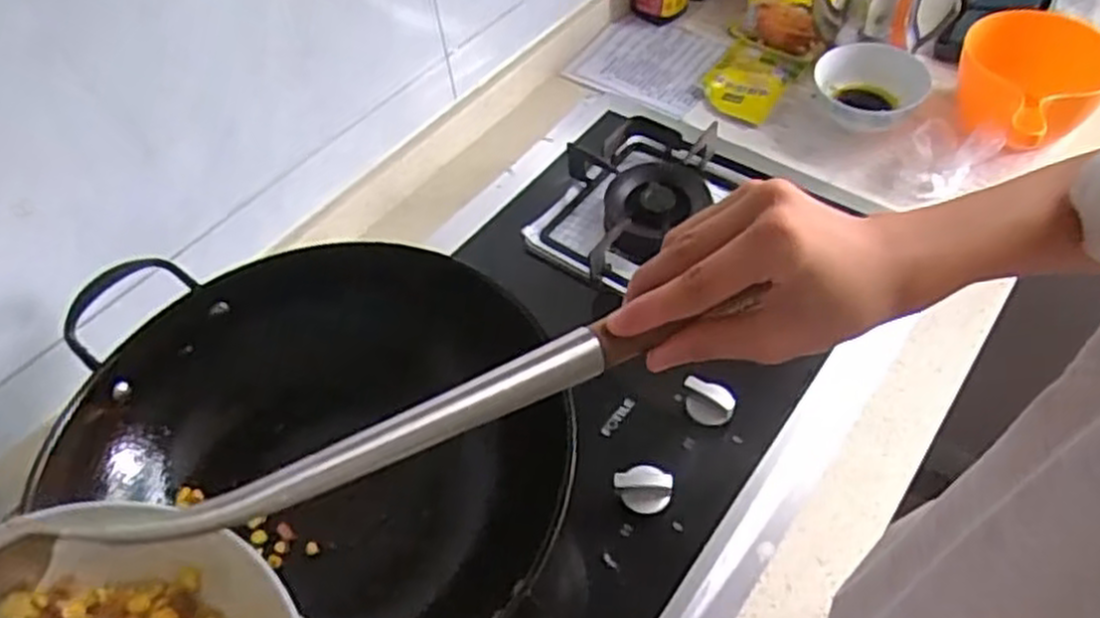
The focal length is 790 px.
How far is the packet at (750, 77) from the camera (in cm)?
97.3
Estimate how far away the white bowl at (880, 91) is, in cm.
91.4
